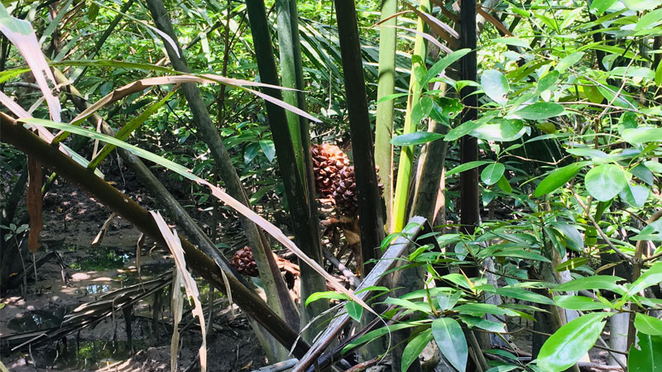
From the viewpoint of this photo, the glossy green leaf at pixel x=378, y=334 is 1.2 m away.
